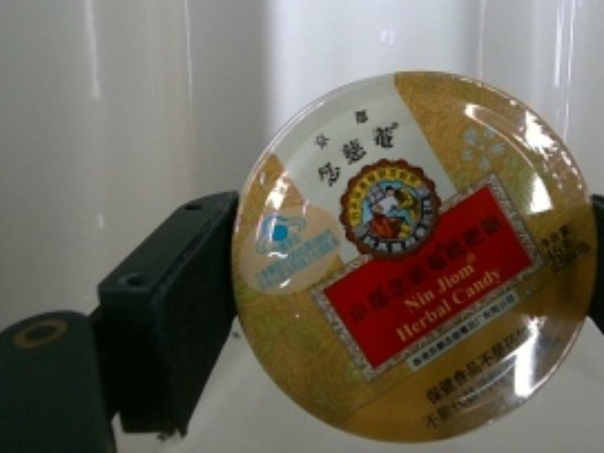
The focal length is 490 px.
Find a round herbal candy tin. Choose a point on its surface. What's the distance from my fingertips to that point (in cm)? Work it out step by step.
Where the fingertips would meet: pixel (400, 213), depth ≈ 11.2 cm
Round herbal candy tin: pixel (413, 239), depth ≈ 8.2 cm
Forward = object depth - fingertip depth = 8.2 - 11.2 = -3.0 cm
Right of the fingertips ≈ 0.0 cm
Down from the fingertips ≈ 0.3 cm
Total distance = sqrt(forward^2 + right^2 + down^2) = sqrt((-3.0)^2 + 0.0^2 + 0.3^2) = 3.0 cm
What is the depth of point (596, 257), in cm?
9.0
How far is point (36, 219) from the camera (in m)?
0.185
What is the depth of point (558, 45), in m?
0.203
